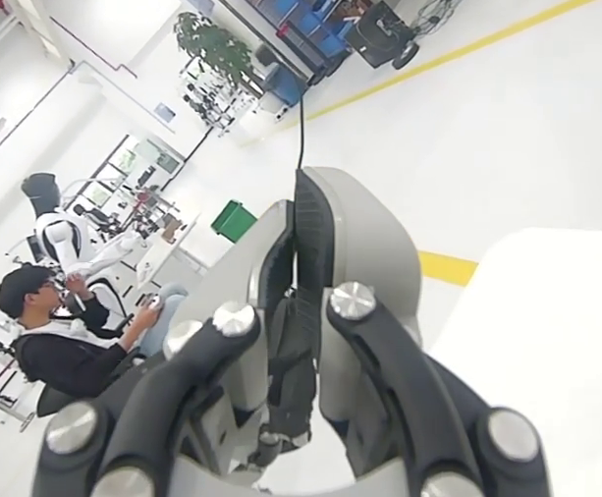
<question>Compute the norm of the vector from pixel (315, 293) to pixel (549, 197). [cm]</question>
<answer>162.2 centimeters</answer>
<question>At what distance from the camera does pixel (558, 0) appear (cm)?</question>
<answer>212.4 centimeters</answer>
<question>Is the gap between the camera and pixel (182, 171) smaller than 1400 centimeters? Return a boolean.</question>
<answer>True</answer>
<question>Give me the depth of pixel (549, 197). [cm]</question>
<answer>148.3 centimeters</answer>
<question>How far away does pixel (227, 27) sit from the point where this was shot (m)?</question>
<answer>5.023 meters</answer>
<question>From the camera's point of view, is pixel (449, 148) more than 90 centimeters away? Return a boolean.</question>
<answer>True</answer>
